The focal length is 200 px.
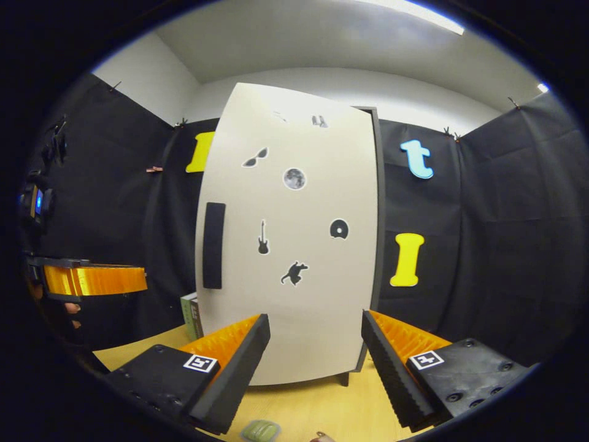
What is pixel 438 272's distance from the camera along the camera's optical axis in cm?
79.0

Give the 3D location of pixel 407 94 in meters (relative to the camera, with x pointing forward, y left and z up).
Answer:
(0.932, -0.752, 1.009)

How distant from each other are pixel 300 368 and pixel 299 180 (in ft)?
1.494

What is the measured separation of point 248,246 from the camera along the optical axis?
315 mm

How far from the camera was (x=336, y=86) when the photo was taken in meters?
1.017

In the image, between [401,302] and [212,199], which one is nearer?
[212,199]

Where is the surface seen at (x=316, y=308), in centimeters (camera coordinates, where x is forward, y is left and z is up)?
(34.2, -3.9, -19.0)

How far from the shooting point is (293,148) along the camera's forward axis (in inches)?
13.72

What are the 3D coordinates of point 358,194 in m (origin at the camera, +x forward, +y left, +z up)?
(0.380, -0.129, 0.062)

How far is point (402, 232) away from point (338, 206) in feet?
2.150

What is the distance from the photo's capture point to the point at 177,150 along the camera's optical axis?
3.194 feet

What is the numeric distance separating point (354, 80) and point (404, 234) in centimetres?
121.1

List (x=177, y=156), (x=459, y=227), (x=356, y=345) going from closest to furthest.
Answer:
(x=356, y=345) → (x=459, y=227) → (x=177, y=156)

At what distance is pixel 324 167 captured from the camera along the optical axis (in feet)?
1.193

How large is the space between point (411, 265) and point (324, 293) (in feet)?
2.322

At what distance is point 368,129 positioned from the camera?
1.330 ft

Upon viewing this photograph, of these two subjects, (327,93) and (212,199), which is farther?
(327,93)

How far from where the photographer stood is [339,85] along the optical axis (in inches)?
39.99

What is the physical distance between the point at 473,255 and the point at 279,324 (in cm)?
99.9

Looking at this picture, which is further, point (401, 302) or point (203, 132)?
point (203, 132)

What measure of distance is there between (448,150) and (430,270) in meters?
0.809

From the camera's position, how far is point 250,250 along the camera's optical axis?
31.5cm

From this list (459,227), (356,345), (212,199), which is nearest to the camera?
(212,199)
